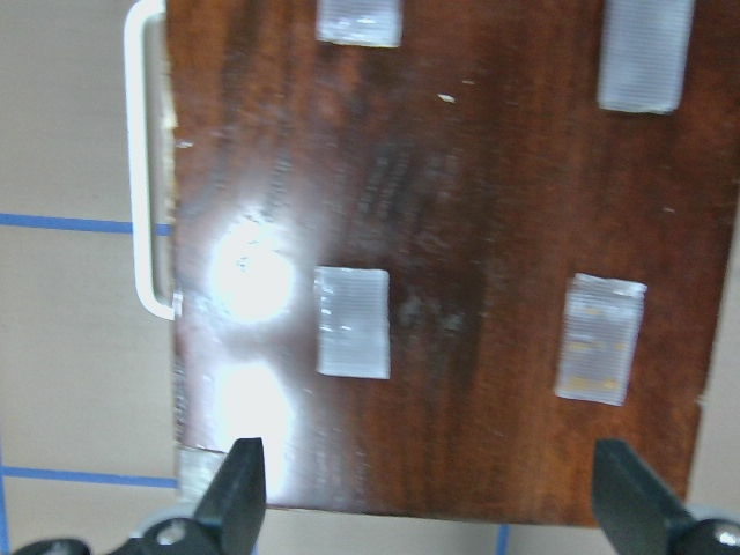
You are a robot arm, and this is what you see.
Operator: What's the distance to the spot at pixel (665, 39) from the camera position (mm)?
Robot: Approximately 231 millimetres.
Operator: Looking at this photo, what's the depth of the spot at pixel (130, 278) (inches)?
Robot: I'd say 18.3 inches.
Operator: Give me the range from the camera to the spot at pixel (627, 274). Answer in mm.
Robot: 250 millimetres or so.
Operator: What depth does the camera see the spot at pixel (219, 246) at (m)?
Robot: Close to 0.244 metres.
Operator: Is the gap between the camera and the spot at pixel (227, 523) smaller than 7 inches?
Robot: yes
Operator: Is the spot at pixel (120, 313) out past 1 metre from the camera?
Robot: no
